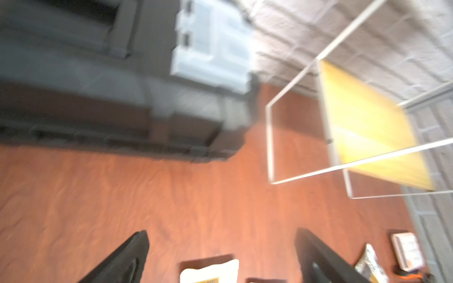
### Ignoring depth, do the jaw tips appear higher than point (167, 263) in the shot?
yes

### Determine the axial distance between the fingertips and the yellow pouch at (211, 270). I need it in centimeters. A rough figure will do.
approx. 8cm

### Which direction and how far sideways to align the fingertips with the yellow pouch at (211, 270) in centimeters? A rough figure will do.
2cm left

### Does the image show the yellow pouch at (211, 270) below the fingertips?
yes

